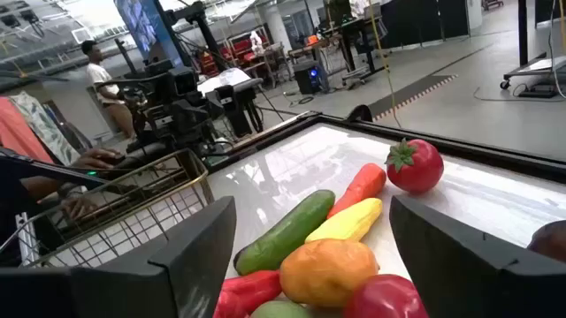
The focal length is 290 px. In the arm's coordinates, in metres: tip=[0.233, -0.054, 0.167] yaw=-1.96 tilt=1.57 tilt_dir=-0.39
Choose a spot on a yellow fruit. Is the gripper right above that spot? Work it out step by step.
Yellow fruit: at (329, 266)
Where the gripper would land: below the picture
Offset right in the picture ≈ -0.012 m
Offset up in the picture ≈ 0.108 m
Picture right, in the arm's axes = (cos(yaw), sin(yaw)) = (cos(-1.96), sin(-1.96)) = (-0.379, -0.925)
Picture up, in the arm's axes = (-sin(yaw), cos(yaw)) = (0.925, -0.379)
Move = offset right × picture right + offset up × picture up = -0.012 × (-0.379, -0.925) + 0.108 × (0.925, -0.379) = (0.104, -0.030) m
Target = tip + move = (0.233, -0.054) + (0.104, -0.030) = (0.337, -0.084) m
Distance to move = √(0.104² + (-0.030)²) = 0.108 m
Lined up (within 0.02 m)? 0.108 ≥ 0.02, so no
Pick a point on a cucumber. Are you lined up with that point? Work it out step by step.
Cucumber: at (262, 255)
Where the gripper would land: below the picture
Offset right in the picture ≈ -0.090 m
Offset up in the picture ≈ 0.180 m
Picture right, in the arm's axes = (cos(yaw), sin(yaw)) = (cos(-1.96), sin(-1.96)) = (-0.379, -0.925)
Picture up, in the arm's axes = (-sin(yaw), cos(yaw)) = (0.925, -0.379)
Move = offset right × picture right + offset up × picture up = -0.090 × (-0.379, -0.925) + 0.180 × (0.925, -0.379) = (0.201, 0.015) m
Target = tip + move = (0.233, -0.054) + (0.201, 0.015) = (0.434, -0.039) m
Distance to move = √(0.201² + 0.015²) = 0.202 m
Lined up (within 0.02 m)? 0.202 ≥ 0.02, so no
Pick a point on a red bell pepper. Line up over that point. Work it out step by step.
Red bell pepper: at (256, 287)
Where the gripper would land: below the picture
Offset right in the picture ≈ -0.095 m
Offset up in the picture ≈ 0.139 m
Picture right, in the arm's axes = (cos(yaw), sin(yaw)) = (cos(-1.96), sin(-1.96)) = (-0.379, -0.925)
Picture up, in the arm's axes = (-sin(yaw), cos(yaw)) = (0.925, -0.379)
Move = offset right × picture right + offset up × picture up = -0.095 × (-0.379, -0.925) + 0.139 × (0.925, -0.379) = (0.165, 0.035) m
Target = tip + move = (0.233, -0.054) + (0.165, 0.035) = (0.398, -0.019) m
Distance to move = √(0.165² + 0.035²) = 0.169 m
Lined up already (within 0.02 m)? 0.169 ≥ 0.02, so no
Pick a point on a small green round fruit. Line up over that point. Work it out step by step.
Small green round fruit: at (284, 306)
Where the gripper would land: below the picture
Offset right in the picture ≈ -0.062 m
Offset up in the picture ≈ 0.099 m
Picture right, in the arm's axes = (cos(yaw), sin(yaw)) = (cos(-1.96), sin(-1.96)) = (-0.379, -0.925)
Picture up, in the arm's axes = (-sin(yaw), cos(yaw)) = (0.925, -0.379)
Move = offset right × picture right + offset up × picture up = -0.062 × (-0.379, -0.925) + 0.099 × (0.925, -0.379) = (0.115, 0.020) m
Target = tip + move = (0.233, -0.054) + (0.115, 0.020) = (0.348, -0.034) m
Distance to move = √(0.115² + 0.020²) = 0.117 m
Lined up already (within 0.02 m)? 0.117 ≥ 0.02, so no
